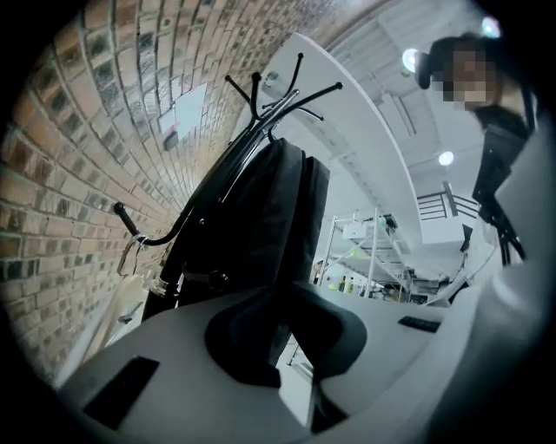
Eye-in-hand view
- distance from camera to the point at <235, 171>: 22 cm.
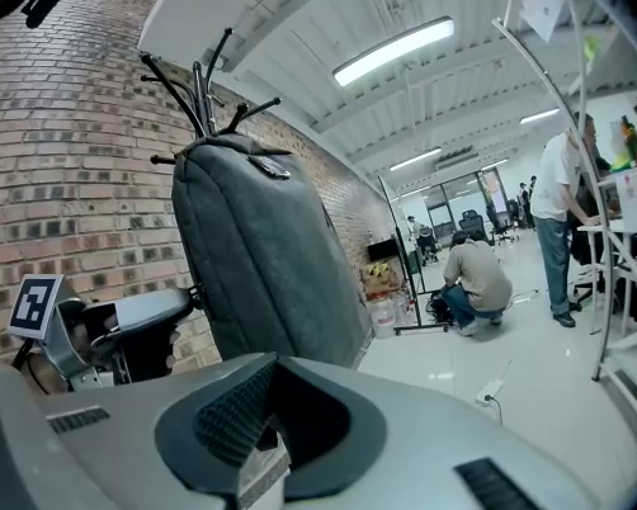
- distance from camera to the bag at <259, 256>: 19 cm.
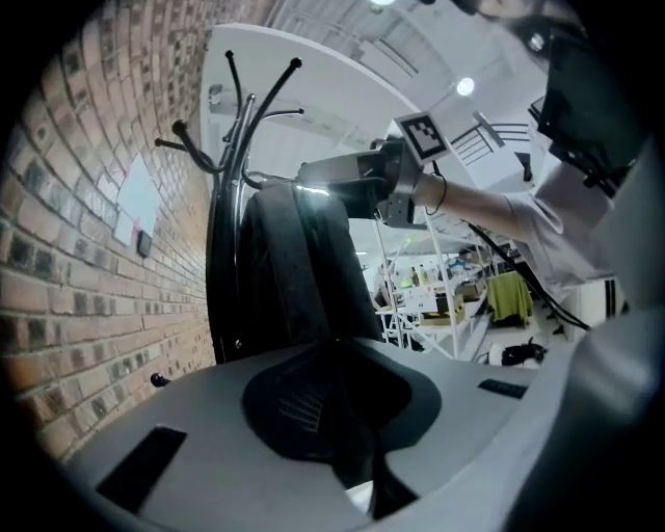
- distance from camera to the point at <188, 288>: 90 cm.
